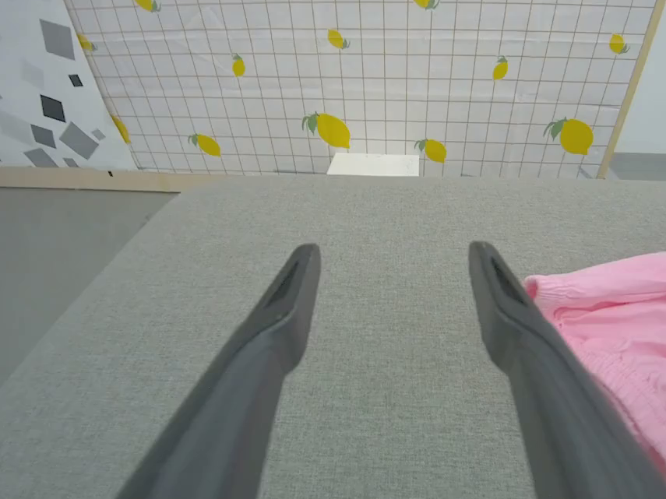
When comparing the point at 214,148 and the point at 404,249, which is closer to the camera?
the point at 404,249

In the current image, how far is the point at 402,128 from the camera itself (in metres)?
0.91

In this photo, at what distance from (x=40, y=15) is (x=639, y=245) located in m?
1.22

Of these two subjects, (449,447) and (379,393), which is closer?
(449,447)

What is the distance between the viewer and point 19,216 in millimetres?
1192

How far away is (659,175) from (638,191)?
0.90 metres

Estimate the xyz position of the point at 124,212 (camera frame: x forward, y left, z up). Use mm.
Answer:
(1143, 589, 109)

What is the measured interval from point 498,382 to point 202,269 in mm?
265

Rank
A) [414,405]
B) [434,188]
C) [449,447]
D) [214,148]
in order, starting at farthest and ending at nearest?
[214,148] > [434,188] > [414,405] > [449,447]

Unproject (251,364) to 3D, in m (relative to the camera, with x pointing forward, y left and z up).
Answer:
(0.073, 0.015, -0.021)

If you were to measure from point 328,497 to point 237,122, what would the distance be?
0.93 m

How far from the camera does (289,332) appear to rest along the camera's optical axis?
0.277ft

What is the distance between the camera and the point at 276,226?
39.8 centimetres

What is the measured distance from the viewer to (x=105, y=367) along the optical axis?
0.30 m

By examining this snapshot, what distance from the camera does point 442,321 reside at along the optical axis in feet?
0.91

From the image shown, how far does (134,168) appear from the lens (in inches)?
45.08

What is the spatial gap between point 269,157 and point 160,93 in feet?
0.98

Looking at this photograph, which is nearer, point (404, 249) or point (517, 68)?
point (404, 249)

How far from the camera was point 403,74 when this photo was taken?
82.3cm

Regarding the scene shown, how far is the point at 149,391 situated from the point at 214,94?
83.4cm

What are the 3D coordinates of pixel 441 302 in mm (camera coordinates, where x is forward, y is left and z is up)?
(289, -83, -41)

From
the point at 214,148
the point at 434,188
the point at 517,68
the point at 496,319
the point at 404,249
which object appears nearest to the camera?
the point at 496,319

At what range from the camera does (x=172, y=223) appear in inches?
17.37
